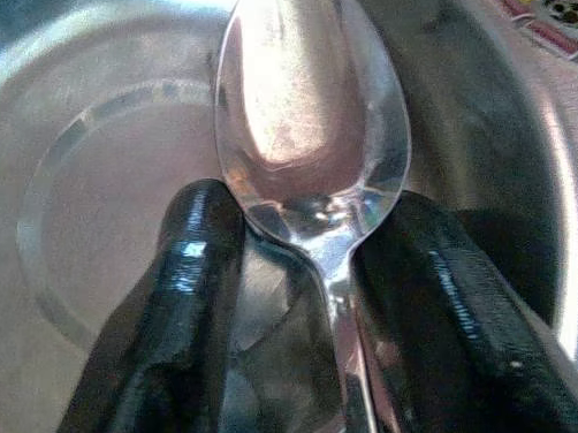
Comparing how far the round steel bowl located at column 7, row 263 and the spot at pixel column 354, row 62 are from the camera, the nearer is the spot at pixel column 354, row 62.
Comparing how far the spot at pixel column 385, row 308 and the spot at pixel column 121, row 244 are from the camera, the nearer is the spot at pixel column 385, row 308.
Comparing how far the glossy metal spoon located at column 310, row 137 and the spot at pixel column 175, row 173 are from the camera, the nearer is the glossy metal spoon located at column 310, row 137.
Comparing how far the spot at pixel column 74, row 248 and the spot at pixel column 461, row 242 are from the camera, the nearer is the spot at pixel column 461, row 242.
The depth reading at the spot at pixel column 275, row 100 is 0.102 metres.
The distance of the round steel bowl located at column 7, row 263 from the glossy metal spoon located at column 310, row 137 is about 0.088 metres.
